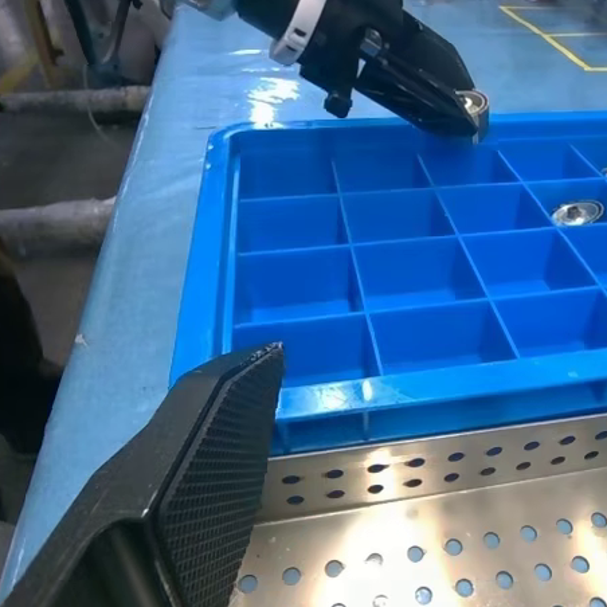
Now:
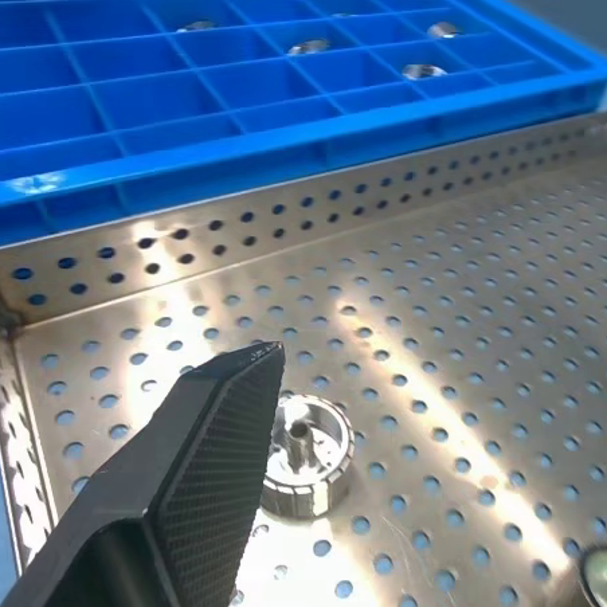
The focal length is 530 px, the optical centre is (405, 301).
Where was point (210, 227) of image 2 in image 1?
[449, 458]
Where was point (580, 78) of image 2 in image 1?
out of view
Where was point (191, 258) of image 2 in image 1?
[418, 482]
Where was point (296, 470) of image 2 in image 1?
out of view
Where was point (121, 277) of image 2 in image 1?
[341, 494]
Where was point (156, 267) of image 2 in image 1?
[379, 488]
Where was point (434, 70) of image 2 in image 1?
out of view
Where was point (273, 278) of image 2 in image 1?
[506, 525]
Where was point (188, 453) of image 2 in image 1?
on the gripper
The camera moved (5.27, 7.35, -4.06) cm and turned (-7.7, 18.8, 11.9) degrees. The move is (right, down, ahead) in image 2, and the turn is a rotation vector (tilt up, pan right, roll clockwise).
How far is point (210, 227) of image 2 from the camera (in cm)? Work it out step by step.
Same point in image 1: (449, 458)
Lens distortion: small
Corrected for the turn = (449, 458) rotated by (7.7, -18.8, -11.9) degrees = (299, 391)
Disparity in y = 391 - 227 = 164 px
Pixels from centre = 391 - 301 = 90 px
Depth = (focal length × move down - pixels from centre × move ahead) / disparity = (530 × 7.35 - 90 × (-4.06)) / 164 = (3895.5 - (-365.4)) / 164 = 4260.9 / 164 = 26.0 cm
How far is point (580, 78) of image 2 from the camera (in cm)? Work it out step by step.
Same point in image 1: out of view, so can't triangulate
Estimated depth ≈ 36.2 cm
